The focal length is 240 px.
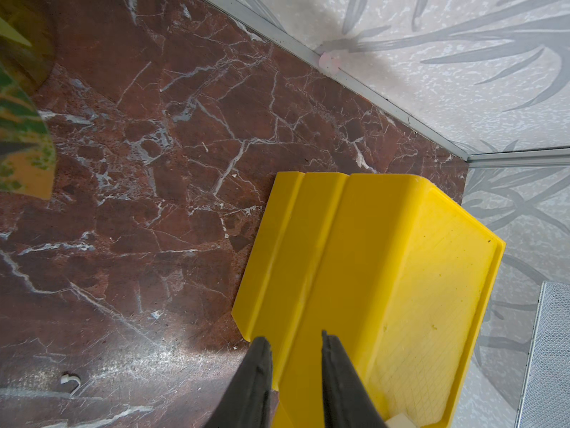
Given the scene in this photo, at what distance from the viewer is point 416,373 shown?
8.04 inches

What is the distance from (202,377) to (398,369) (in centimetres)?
27.4

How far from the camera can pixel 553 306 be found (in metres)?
0.480

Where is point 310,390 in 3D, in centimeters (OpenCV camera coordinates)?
(2.1, 13.0, 18.9)

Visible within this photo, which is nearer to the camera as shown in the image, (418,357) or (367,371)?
(367,371)

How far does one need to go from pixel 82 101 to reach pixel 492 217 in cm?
90.4

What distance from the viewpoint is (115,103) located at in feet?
0.853

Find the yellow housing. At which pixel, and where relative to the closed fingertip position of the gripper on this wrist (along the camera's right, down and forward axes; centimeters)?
(399, 259), offset (7.6, -2.0, 6.9)

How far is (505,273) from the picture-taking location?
621 mm

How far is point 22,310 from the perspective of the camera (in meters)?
0.243

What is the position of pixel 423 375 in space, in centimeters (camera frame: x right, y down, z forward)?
(12.5, 13.6, 21.1)

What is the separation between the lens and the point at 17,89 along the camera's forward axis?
92 mm

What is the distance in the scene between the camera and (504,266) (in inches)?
24.53

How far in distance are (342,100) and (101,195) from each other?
0.369m

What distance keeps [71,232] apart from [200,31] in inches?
9.97

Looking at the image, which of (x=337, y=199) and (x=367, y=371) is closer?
(x=367, y=371)

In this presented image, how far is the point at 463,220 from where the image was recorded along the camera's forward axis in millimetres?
211

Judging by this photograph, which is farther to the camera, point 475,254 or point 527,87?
point 527,87
